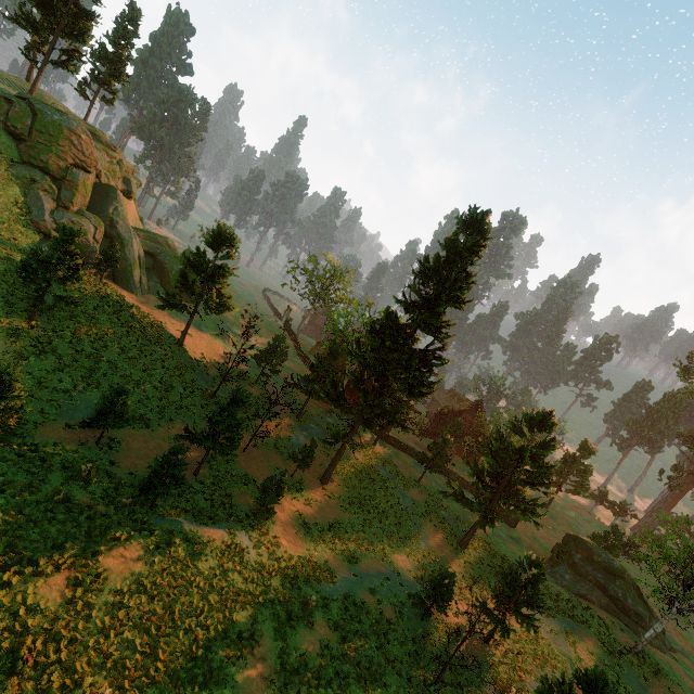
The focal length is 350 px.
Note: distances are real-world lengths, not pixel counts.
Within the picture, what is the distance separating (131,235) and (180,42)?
236ft

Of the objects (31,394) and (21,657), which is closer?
(21,657)

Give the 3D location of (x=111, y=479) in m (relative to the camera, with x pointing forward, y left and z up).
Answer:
(16.83, 11.44, -6.44)

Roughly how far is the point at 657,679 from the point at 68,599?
3482 centimetres

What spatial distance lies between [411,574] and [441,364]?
49.2ft

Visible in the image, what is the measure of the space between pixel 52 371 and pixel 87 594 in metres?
13.2

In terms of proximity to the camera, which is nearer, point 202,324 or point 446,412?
point 202,324

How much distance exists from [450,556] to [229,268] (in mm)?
30332

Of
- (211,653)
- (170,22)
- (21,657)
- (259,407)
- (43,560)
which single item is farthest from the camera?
(170,22)

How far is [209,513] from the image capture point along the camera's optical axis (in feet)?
62.7

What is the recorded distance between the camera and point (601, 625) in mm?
26062

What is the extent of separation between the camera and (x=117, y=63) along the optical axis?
45406mm

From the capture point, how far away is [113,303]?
1121 inches

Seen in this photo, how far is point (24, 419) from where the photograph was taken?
1694 cm

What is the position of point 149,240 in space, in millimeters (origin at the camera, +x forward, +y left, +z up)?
(45156, 25753, 13900)

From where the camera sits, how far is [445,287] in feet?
77.5

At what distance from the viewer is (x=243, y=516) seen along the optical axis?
68.7 ft

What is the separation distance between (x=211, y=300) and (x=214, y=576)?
20.4 metres

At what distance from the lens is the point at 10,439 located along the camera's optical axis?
1549cm

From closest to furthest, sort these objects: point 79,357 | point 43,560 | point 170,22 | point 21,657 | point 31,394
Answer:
point 21,657 → point 43,560 → point 31,394 → point 79,357 → point 170,22

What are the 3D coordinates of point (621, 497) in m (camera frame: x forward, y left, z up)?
(72.81, -57.68, -31.51)

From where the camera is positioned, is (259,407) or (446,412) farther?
(446,412)

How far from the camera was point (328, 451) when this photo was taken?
33625mm
